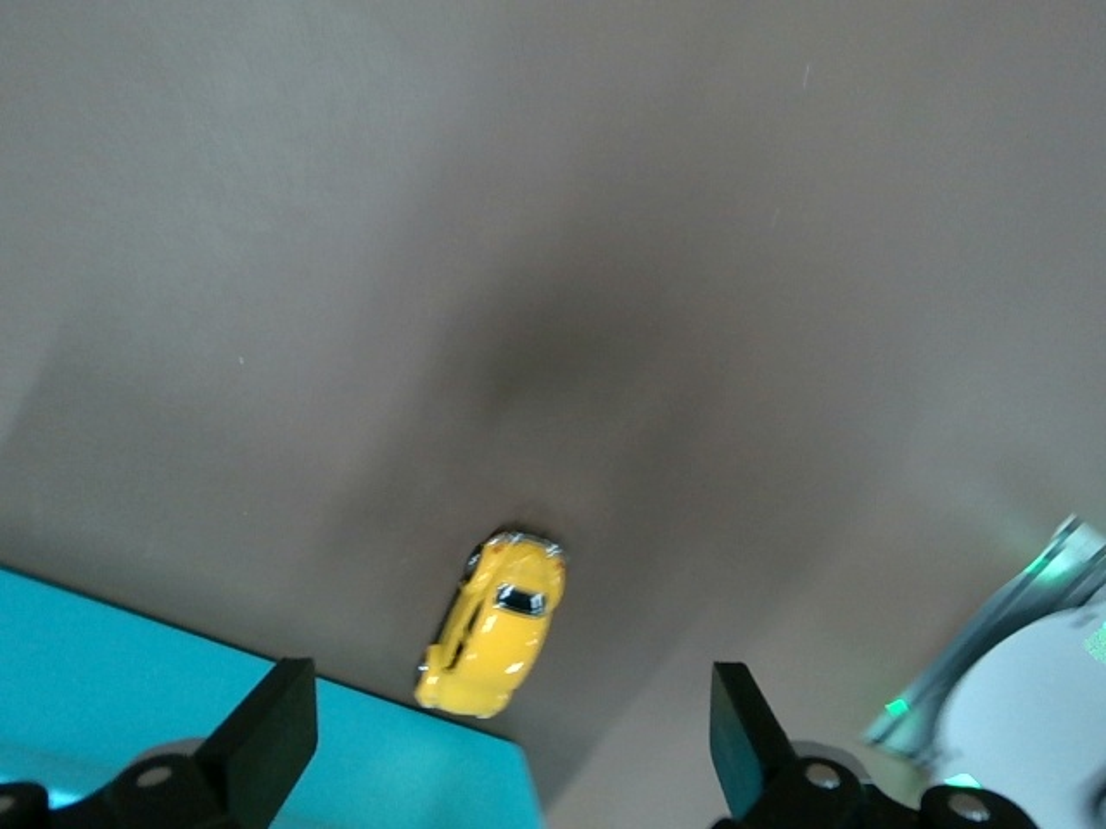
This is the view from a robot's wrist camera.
Question: How long is the yellow car at its longest point? Tell me briefly.
Answer: Probably 3.9 inches.

Question: With the gripper opened to 4 inches, will the yellow car fit between the fingers? (yes/no)
Answer: yes

Question: What's the z-distance of the yellow car from the camera? Tell me briefly.
Answer: Around 12.4 inches.

